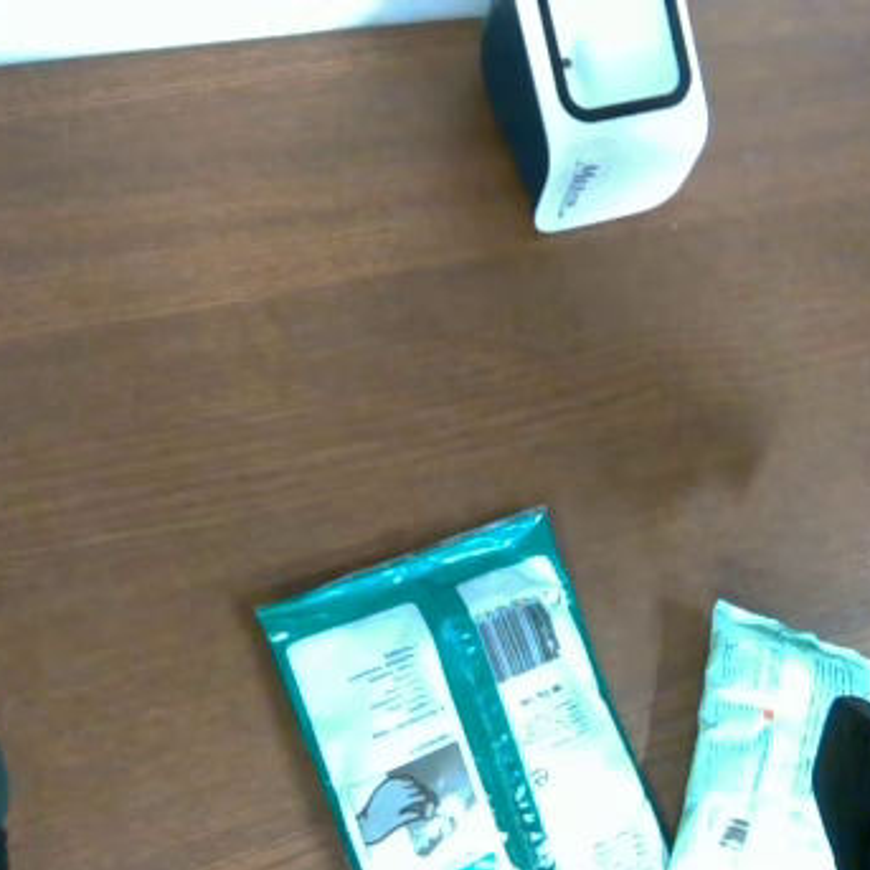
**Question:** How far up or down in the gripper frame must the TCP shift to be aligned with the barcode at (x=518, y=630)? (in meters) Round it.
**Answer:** 0.16 down

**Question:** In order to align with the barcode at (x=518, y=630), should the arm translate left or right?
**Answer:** right

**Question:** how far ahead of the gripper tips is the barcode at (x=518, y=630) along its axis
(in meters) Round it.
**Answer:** 0.23

